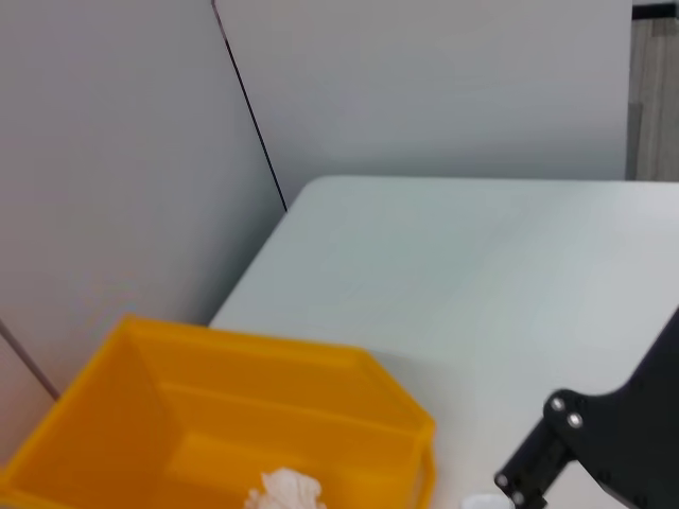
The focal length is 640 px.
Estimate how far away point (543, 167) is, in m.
0.693
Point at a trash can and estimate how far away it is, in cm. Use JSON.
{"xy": [212, 413], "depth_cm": 47.4}
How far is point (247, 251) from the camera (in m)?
0.745
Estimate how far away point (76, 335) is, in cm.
49.6
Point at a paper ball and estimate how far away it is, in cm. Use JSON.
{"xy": [285, 492], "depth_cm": 39.9}
